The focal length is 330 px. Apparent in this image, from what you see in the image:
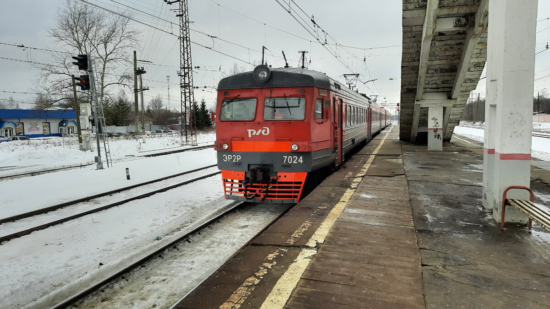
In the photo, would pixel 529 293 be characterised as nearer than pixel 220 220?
Yes

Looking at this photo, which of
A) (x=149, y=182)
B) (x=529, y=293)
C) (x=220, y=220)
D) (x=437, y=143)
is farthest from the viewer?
(x=437, y=143)

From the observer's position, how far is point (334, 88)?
336 inches

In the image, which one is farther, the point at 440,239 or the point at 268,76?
the point at 268,76

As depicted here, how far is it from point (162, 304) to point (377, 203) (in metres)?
3.83

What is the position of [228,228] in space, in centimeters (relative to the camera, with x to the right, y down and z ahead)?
(-89, 143, 634)

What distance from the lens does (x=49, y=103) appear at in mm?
28922

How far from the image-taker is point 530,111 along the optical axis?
4.49m

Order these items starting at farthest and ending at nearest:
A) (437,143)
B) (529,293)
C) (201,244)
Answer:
(437,143) → (201,244) → (529,293)

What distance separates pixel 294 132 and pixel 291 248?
3.24 metres

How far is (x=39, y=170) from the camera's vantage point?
14609mm

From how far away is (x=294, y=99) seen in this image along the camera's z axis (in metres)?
7.03

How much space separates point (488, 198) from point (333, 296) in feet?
13.0

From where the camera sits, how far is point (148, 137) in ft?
120

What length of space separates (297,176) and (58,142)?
28852mm

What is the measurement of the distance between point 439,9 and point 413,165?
465 centimetres

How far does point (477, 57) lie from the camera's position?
12.3m

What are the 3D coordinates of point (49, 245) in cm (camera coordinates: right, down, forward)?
(-391, 158, 572)

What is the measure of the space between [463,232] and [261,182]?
3821 mm

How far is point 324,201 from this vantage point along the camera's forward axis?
6.17 m

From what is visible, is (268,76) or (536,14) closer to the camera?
(536,14)

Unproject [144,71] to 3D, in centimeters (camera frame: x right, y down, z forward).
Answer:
(-1278, -810, 3219)

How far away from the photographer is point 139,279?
4.42 meters
